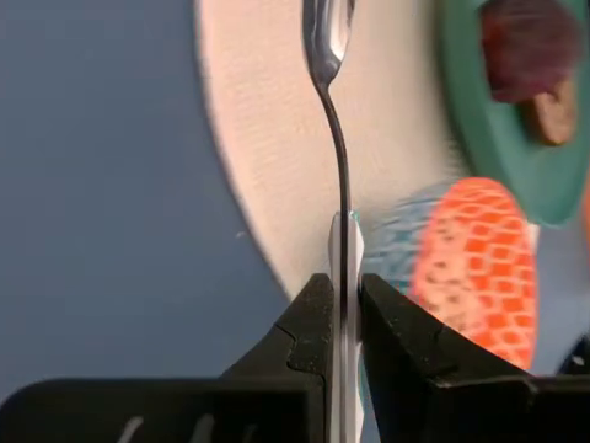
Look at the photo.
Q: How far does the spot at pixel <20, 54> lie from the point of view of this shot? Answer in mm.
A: 117 mm.
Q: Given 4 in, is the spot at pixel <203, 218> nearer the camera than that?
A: No.
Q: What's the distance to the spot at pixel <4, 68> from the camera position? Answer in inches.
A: 4.5 in.
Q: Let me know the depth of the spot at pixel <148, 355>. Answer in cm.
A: 14.1 cm.
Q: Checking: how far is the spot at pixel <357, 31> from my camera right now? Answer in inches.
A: 8.2 in.
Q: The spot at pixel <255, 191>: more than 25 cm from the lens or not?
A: No.
